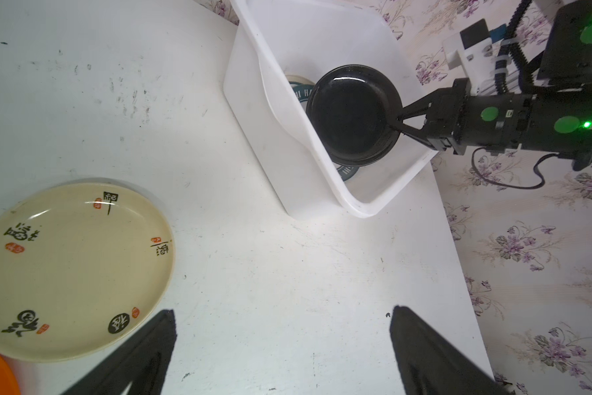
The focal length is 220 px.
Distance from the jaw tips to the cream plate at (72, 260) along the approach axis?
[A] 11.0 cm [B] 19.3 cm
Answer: A
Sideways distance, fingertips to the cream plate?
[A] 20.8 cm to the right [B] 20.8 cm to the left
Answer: B
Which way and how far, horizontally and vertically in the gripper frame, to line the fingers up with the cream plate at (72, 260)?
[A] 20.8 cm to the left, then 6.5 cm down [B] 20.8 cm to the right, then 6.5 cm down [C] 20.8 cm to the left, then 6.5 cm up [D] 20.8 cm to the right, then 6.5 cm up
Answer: A
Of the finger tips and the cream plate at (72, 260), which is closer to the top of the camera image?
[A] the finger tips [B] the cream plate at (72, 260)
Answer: B
